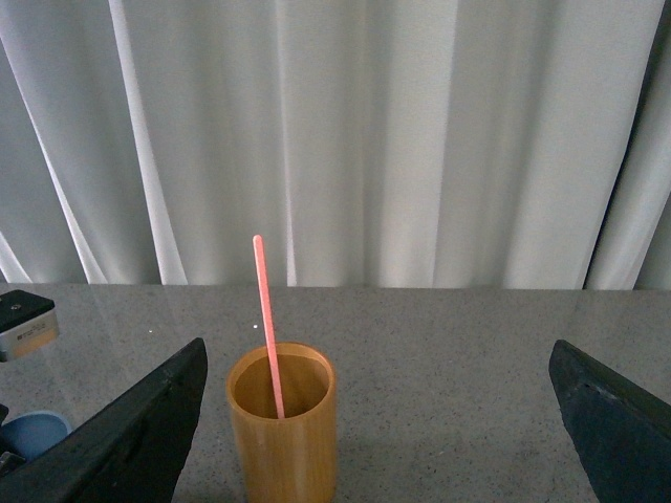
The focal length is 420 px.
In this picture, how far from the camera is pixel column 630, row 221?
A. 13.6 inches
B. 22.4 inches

B

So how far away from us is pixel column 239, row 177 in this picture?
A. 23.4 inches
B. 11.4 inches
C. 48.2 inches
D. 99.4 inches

A

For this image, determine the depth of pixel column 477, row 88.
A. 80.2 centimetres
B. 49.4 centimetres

B

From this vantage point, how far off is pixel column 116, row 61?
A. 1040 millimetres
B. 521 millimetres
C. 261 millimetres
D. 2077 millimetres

B

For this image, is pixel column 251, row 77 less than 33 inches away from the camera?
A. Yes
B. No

A

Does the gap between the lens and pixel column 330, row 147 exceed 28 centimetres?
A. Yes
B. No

A

